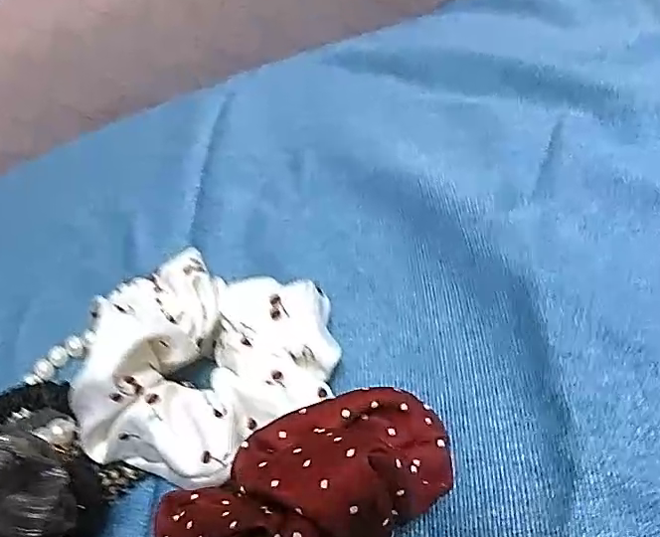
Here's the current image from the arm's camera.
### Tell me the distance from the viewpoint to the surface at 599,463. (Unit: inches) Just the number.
5.7

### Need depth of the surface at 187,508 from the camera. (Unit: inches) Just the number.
5.2

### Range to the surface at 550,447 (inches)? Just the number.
6.1

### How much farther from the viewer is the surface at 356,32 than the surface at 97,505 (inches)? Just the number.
12.9

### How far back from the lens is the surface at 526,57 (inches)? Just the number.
13.3

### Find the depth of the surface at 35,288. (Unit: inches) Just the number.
12.3

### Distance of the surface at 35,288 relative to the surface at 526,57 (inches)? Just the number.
12.2

